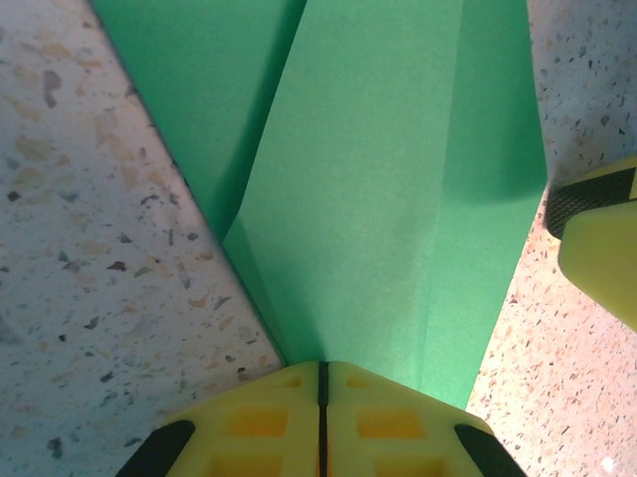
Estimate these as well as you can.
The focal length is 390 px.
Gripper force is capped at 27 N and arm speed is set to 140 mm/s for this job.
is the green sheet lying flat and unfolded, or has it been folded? It has been folded, with visible creases and overlapping layers.
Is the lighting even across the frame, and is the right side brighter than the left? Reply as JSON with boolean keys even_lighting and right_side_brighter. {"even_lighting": false, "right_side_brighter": true}
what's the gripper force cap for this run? The gripper force is capped at 27 N.
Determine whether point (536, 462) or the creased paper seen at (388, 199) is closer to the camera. The creased paper seen at (388, 199).
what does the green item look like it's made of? Paper or thin card
